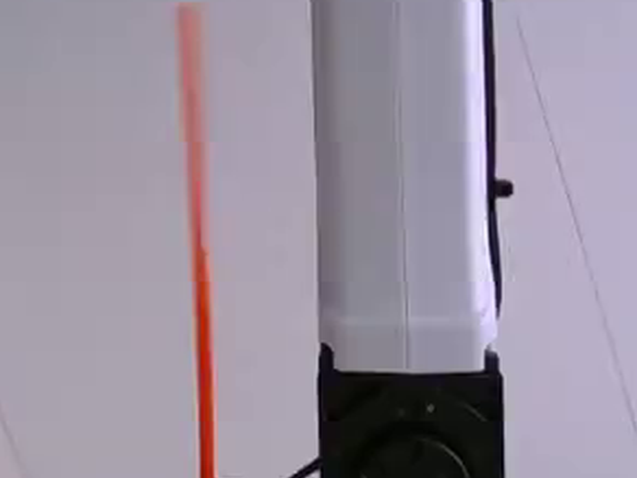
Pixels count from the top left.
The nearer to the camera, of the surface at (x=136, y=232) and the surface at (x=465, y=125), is the surface at (x=465, y=125).
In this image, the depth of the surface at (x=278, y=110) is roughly 798 millimetres.
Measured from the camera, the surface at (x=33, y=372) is 845 millimetres away.
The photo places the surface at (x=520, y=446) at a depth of 869 millimetres.
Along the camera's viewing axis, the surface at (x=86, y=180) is 807 millimetres out.
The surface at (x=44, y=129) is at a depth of 795 millimetres.
